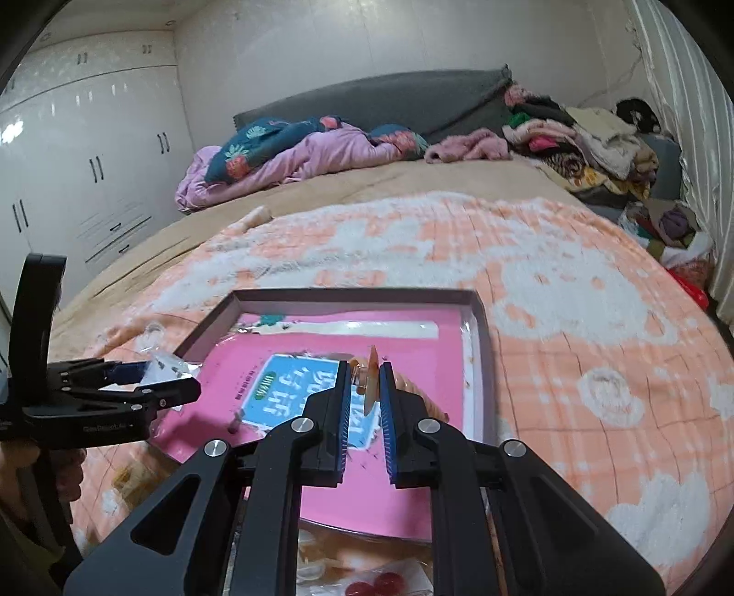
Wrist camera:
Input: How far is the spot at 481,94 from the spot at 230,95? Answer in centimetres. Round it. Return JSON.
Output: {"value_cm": 211}
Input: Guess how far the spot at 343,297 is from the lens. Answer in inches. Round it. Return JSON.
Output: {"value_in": 12}
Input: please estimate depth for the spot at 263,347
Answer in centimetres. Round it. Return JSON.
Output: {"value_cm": 30}
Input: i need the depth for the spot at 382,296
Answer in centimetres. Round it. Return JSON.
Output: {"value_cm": 30}
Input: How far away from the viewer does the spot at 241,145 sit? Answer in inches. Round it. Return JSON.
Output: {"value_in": 49}
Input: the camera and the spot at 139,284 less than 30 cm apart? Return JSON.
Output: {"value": false}
